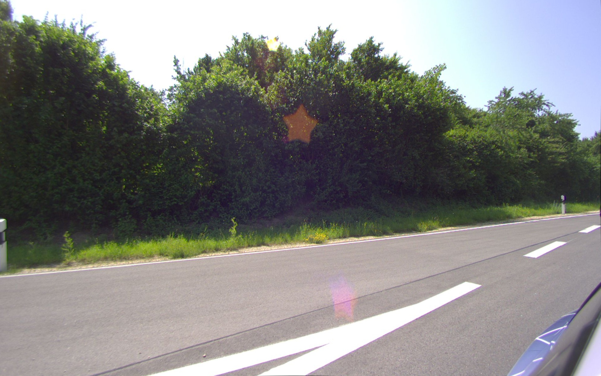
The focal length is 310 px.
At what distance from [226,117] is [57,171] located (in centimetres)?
603

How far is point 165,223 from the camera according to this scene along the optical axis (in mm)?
10893

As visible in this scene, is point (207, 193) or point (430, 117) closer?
point (207, 193)

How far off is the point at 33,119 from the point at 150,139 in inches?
141

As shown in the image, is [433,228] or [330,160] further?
[330,160]

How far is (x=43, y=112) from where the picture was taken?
375 inches

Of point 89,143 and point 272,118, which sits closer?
point 89,143

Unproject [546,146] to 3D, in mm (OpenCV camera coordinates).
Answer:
(21786, -3205, 27135)

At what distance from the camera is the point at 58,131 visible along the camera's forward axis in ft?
35.1

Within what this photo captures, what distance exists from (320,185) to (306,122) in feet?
10.1

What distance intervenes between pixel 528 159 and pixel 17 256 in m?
28.6

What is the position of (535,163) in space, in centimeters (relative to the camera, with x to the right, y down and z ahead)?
(2060, -173, 2676)

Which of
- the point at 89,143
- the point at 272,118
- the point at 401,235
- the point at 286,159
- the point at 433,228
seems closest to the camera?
the point at 401,235

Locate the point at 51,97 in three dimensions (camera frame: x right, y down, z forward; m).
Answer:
(-8.62, -2.93, 10.94)

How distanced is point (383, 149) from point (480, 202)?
28.4 feet

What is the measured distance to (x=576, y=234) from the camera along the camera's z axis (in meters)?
9.89

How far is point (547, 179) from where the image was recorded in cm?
2663

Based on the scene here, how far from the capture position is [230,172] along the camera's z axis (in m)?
12.7

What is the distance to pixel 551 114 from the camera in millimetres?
30336

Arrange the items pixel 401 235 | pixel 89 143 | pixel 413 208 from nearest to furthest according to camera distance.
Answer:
pixel 401 235, pixel 89 143, pixel 413 208

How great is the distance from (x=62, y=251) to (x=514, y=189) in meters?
27.1

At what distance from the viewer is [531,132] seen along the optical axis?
27111mm

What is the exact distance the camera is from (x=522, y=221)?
519 inches
